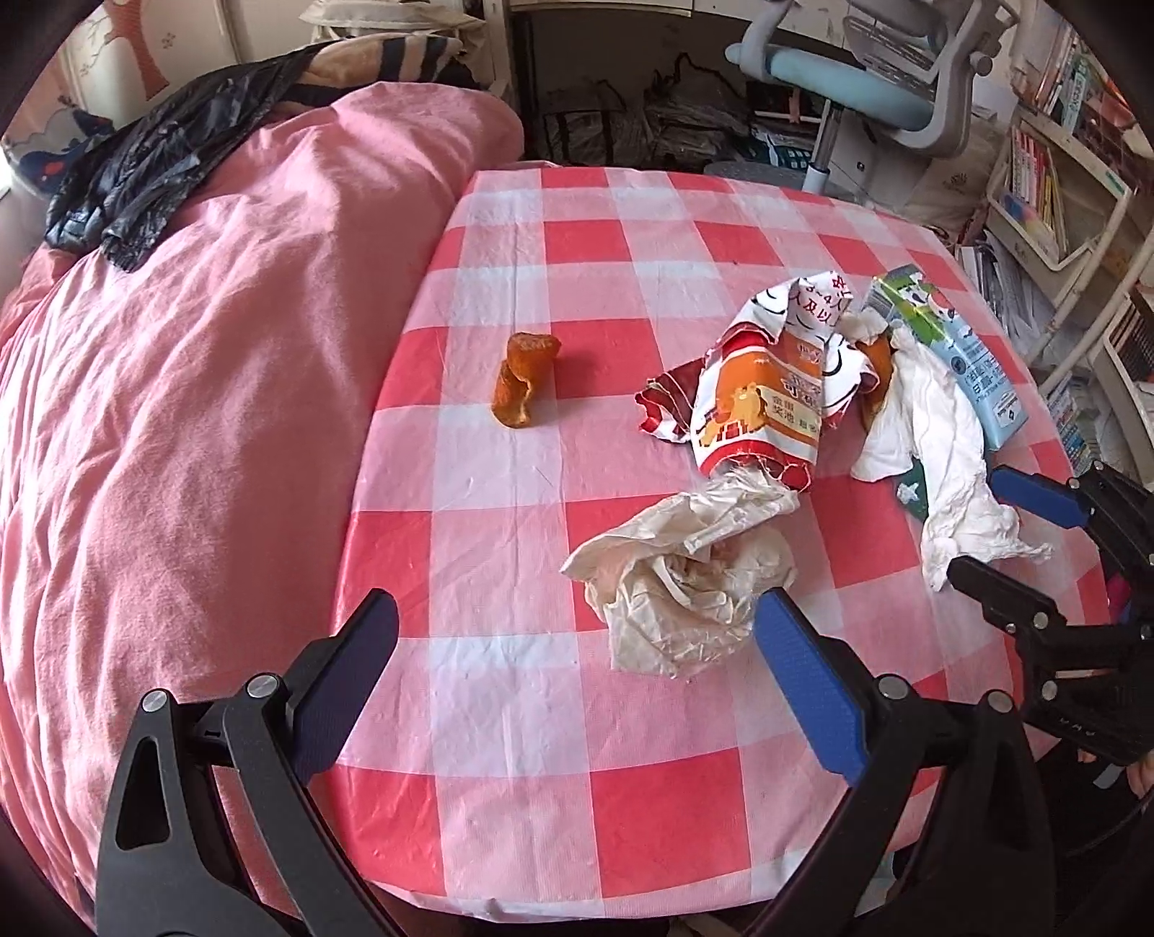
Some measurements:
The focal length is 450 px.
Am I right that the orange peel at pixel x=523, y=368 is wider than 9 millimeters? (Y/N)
Y
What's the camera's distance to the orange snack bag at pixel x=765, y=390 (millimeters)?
167 millimeters
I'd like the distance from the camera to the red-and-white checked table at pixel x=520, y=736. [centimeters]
14 centimeters
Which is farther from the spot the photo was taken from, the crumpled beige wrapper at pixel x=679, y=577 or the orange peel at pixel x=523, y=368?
The orange peel
